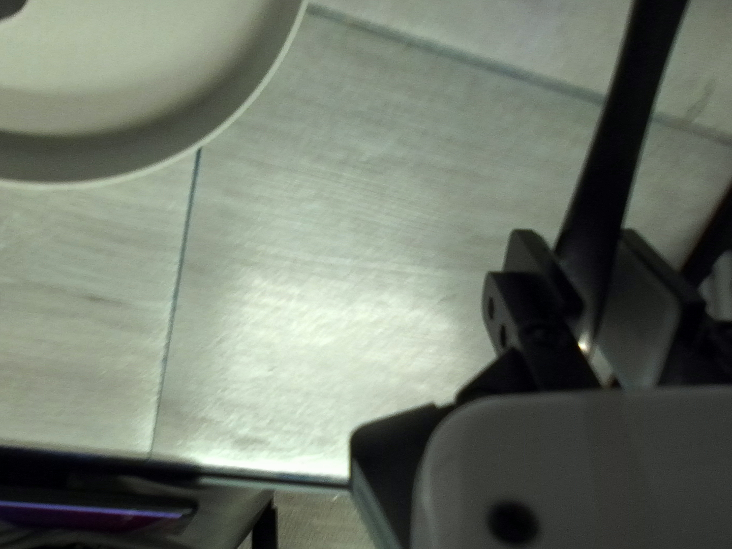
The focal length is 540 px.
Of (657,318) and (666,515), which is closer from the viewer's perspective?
(666,515)

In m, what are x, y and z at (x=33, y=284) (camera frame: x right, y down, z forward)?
(-0.187, 0.006, 0.300)

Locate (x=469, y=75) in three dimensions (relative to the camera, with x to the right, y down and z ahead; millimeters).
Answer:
(53, -103, 282)

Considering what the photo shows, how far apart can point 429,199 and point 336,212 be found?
0.054m

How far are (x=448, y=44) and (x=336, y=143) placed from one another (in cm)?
7.4

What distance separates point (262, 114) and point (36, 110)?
10.6cm

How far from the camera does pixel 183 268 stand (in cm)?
31.0

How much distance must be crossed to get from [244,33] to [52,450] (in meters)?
0.298

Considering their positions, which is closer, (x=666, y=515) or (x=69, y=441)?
(x=666, y=515)

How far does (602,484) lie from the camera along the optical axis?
71 mm

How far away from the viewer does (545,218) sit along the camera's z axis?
0.330 metres

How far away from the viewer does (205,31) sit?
248 millimetres

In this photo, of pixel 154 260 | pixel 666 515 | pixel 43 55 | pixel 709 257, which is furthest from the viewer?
pixel 709 257

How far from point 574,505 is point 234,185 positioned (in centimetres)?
25.4

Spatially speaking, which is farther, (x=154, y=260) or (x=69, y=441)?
(x=69, y=441)

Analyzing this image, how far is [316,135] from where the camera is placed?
28.5 cm

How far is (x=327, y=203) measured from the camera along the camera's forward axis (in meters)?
0.304

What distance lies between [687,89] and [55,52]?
32.4 centimetres

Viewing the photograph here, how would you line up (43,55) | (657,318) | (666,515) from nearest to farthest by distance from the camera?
1. (666,515)
2. (657,318)
3. (43,55)

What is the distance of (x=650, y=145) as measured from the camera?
0.316 metres

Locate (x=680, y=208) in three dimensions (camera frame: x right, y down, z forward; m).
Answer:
(0.194, -0.041, 0.341)

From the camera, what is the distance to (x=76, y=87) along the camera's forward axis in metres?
0.252

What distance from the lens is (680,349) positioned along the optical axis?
0.123 metres
